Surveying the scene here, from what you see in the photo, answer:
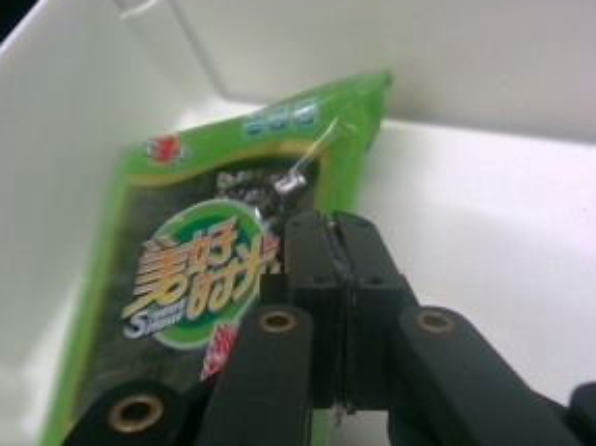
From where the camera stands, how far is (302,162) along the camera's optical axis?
0.134m

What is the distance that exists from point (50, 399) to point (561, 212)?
18.7 cm

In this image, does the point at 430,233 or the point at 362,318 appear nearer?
the point at 362,318

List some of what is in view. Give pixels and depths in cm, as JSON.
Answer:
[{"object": "white tray", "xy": [524, 59], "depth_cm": 13.9}, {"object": "green snack packet", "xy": [160, 287], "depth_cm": 14.8}]

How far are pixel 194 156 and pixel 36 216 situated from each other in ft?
0.220

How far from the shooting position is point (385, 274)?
82 millimetres

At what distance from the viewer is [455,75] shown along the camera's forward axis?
155 mm

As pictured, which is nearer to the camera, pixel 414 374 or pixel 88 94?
pixel 414 374

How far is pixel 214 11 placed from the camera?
18.4 cm

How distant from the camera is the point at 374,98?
146 millimetres

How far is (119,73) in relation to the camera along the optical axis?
0.191 metres

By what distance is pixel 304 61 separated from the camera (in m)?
0.183

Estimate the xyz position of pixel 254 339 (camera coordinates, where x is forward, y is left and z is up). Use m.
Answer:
(0.067, 0.006, -0.017)

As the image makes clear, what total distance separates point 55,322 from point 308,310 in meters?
0.145

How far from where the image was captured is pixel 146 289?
151 mm

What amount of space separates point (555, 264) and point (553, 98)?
0.054 meters

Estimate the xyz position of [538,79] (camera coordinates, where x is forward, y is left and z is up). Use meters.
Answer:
(0.143, -0.076, 0.045)

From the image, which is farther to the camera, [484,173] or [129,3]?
[129,3]
